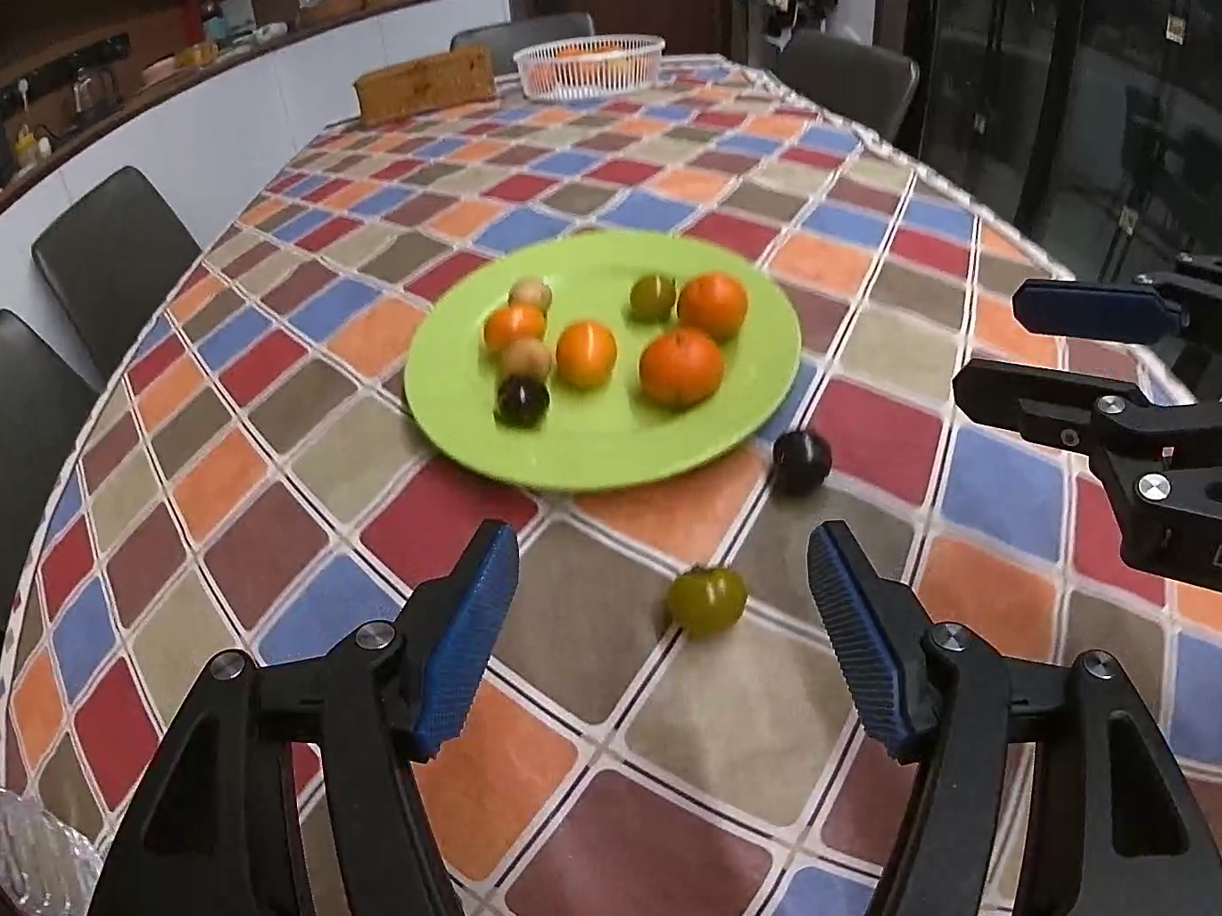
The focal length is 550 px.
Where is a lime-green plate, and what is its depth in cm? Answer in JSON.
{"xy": [598, 443], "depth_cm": 24.9}
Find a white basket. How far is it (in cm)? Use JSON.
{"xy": [590, 64], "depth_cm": 76.4}
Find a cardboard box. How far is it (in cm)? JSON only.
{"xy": [425, 86], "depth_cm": 79.4}
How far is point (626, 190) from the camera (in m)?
0.487
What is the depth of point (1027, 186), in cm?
121.7
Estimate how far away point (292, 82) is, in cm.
140.6
